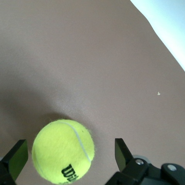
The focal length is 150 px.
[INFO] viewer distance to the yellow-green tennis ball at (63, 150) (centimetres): 13.0
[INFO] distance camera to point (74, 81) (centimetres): 19.7
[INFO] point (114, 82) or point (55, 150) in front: point (55, 150)
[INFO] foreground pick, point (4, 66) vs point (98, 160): point (4, 66)
